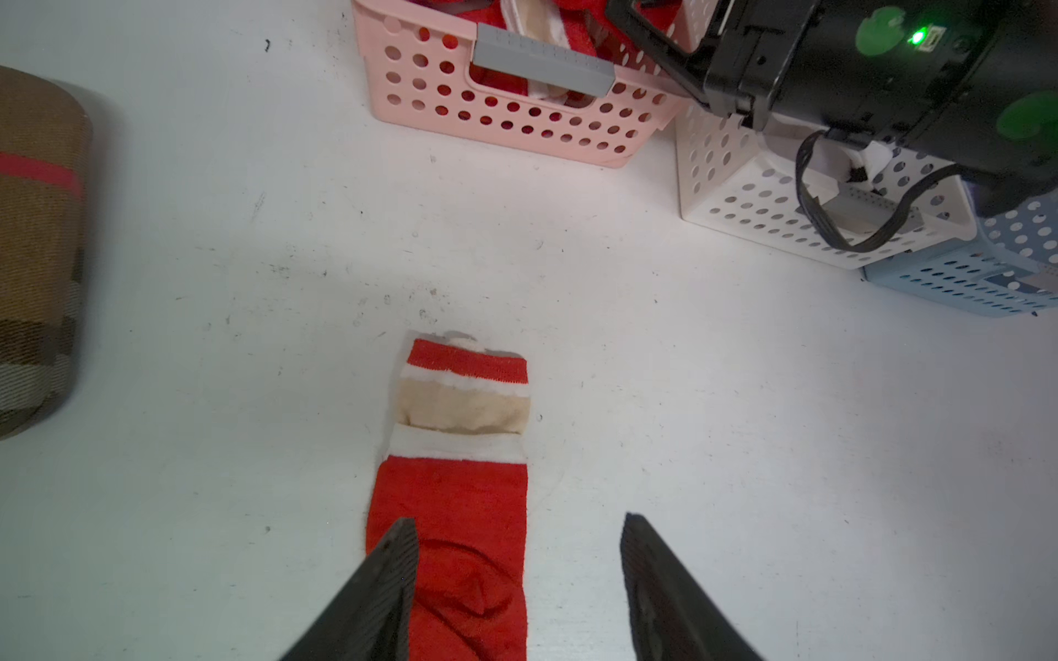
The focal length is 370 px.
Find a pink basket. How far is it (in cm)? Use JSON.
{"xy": [416, 44], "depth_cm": 19.7}
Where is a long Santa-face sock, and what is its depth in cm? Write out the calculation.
Location: (449, 480)
Endpoints: (372, 499), (525, 501)
Span in the image = √((525 − 372)² + (501 − 499)²) = 153 px
Real span ≈ 8.0 cm
Depth = focal length × real span / span in the image = 370 × 8.0 / 153 = 19.3 cm
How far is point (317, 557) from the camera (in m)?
0.177
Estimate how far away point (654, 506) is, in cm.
23.3
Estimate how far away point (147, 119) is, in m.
0.210
